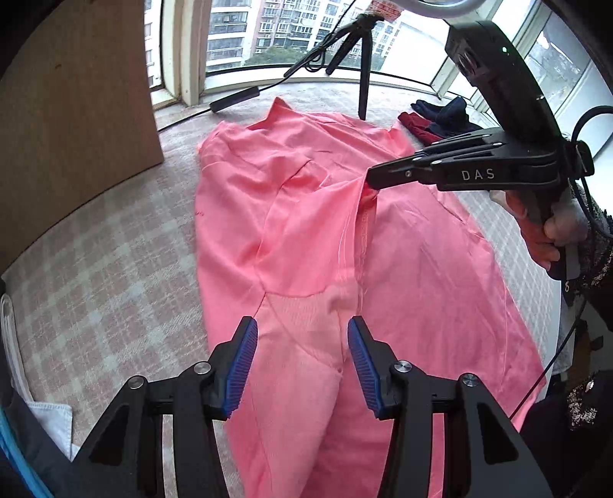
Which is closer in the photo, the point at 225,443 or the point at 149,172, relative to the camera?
the point at 225,443

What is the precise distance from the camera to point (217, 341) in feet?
0.463

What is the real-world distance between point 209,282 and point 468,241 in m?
0.309

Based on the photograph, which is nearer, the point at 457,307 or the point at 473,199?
the point at 457,307

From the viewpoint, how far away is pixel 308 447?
0.397 feet

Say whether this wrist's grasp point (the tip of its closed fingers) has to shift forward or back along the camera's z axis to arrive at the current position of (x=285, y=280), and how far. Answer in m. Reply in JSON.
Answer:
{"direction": "forward", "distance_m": 0.036}

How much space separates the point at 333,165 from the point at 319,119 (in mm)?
95

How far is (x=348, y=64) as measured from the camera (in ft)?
1.323

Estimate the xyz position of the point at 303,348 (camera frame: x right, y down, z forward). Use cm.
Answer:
(0.0, 6.3, 15.6)

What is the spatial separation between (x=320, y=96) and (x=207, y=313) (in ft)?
1.262

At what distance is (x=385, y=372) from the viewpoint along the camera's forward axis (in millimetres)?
74

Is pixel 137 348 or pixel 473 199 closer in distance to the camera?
pixel 137 348

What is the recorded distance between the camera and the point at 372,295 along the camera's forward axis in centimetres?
18.8

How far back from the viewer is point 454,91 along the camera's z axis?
0.759 metres

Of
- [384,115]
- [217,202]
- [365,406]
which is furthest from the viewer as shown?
[384,115]

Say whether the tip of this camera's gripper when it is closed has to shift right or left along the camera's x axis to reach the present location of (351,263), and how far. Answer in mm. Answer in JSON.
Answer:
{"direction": "right", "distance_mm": 35}

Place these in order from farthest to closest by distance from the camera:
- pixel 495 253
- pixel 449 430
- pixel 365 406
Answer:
pixel 495 253
pixel 365 406
pixel 449 430

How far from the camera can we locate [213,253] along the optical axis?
163 millimetres

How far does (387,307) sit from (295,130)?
21.6 cm

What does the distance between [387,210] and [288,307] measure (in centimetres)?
14.9

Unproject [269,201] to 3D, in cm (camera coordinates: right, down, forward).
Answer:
(-2.9, -4.9, 19.7)

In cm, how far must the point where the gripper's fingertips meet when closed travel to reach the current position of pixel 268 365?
4.5

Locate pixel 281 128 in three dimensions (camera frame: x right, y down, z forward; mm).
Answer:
(-27, -156, 252)

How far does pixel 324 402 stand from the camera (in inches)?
5.53

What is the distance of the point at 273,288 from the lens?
0.163 m

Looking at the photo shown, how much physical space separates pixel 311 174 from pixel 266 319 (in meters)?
0.142

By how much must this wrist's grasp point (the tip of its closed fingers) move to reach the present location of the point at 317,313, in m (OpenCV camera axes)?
(0.010, 0.004, 0.030)
